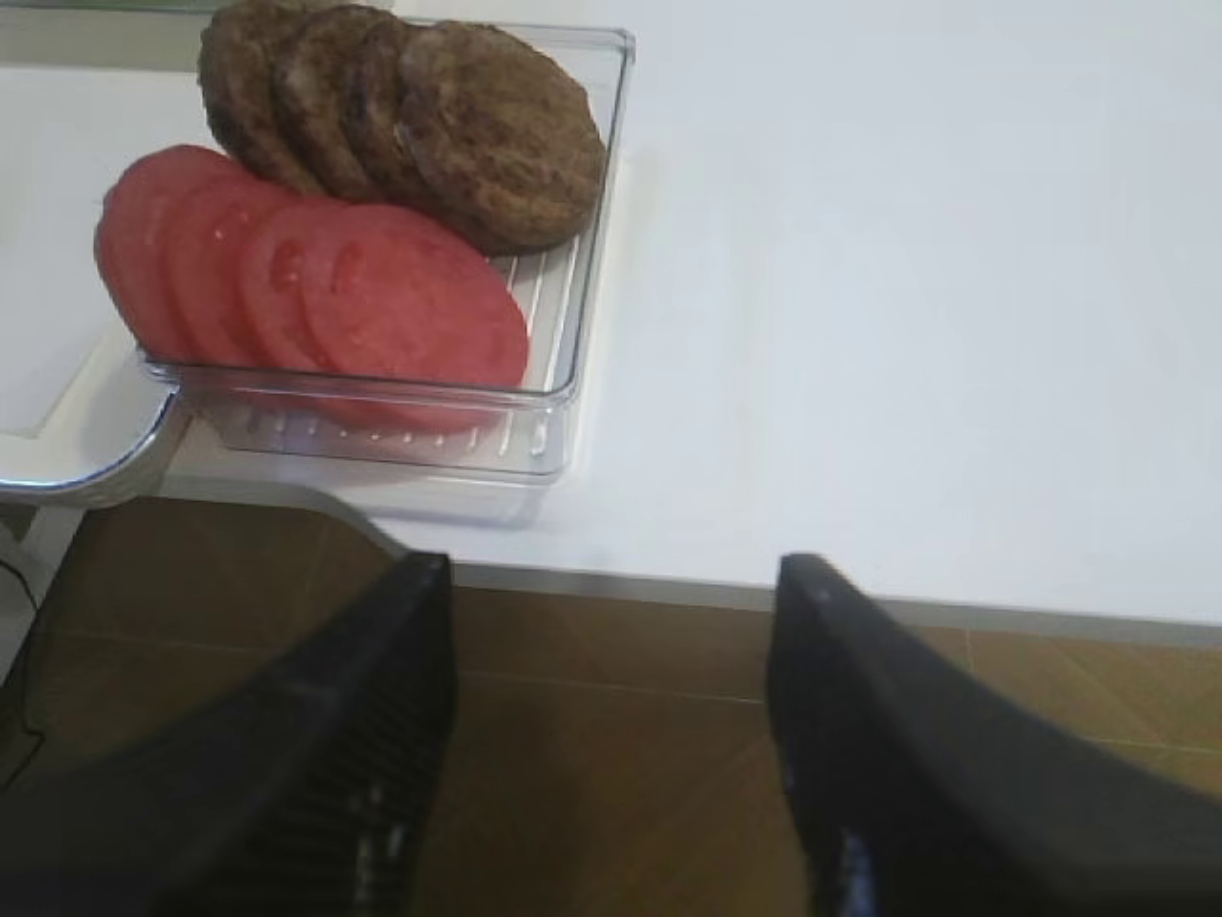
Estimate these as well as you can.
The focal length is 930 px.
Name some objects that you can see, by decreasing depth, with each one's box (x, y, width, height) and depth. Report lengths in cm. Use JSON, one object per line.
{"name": "brown burger patty", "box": [401, 23, 204, 225], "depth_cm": 35.1}
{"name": "brown burger patty", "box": [271, 6, 124, 195], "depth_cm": 33.2}
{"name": "brown burger patty", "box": [199, 0, 124, 193], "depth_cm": 32.7}
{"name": "clear plastic tray", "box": [147, 25, 487, 456], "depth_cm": 32.4}
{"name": "red tomato slice", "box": [302, 204, 227, 228], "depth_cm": 31.3}
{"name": "red tomato slice", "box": [239, 199, 107, 172], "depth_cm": 29.8}
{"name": "red tomato slice", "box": [164, 178, 130, 189], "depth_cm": 29.3}
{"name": "red tomato slice", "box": [95, 145, 149, 216], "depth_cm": 27.7}

